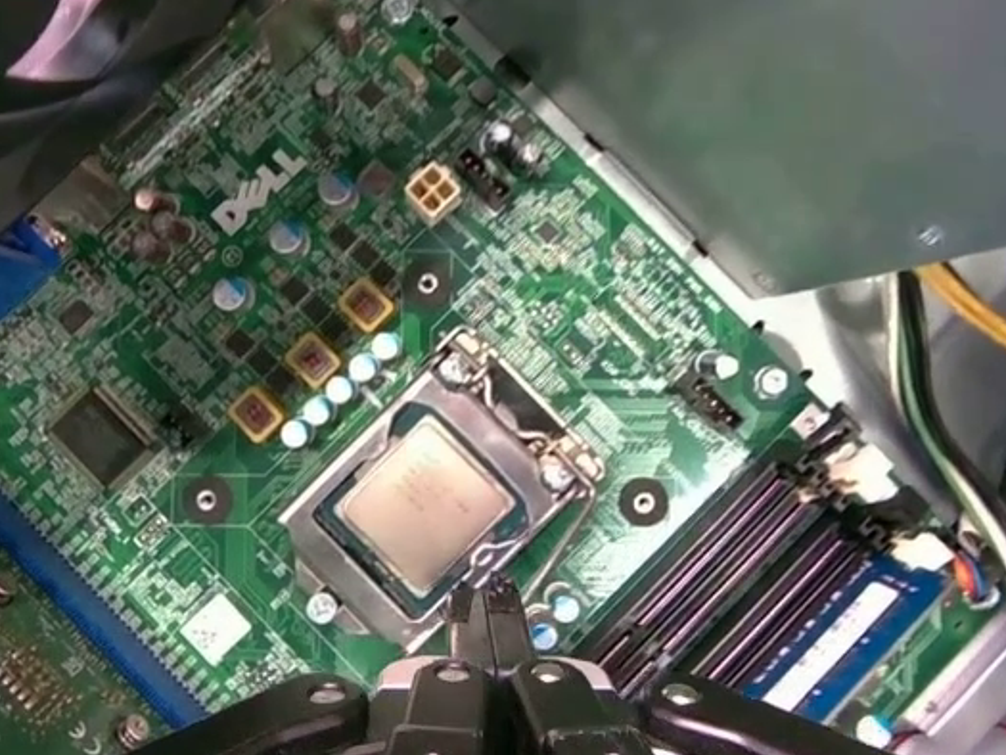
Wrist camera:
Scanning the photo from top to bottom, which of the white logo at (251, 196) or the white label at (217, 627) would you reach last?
the white label

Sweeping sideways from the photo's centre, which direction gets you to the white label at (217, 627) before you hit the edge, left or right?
left

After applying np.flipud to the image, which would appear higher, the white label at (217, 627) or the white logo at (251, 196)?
the white label

